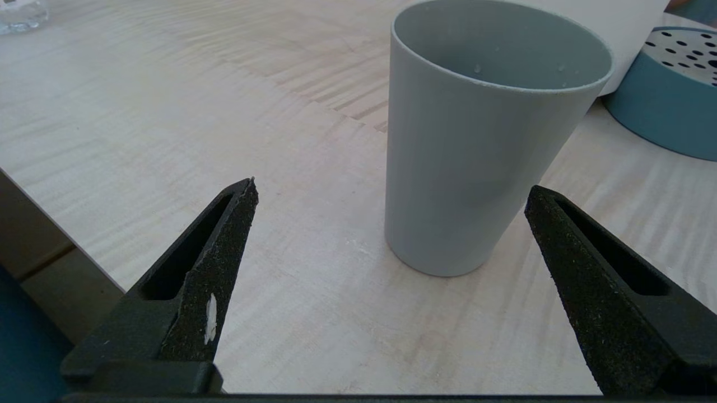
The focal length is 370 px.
the spot at pixel [475, 85] ↔ the spot at pixel [513, 345] distance (millimeters): 126
the cup located at [482, 157] distance from lens (millimeters): 137
estimated 3D distance, the spot at pixel [404, 257] to the spot at pixel [398, 59] (millimeters): 107
the spot at pixel [513, 345] depth value (millimeters): 175
the spot at pixel [287, 242]/the spot at pixel [475, 85] farther from lens: spot at pixel [287, 242]
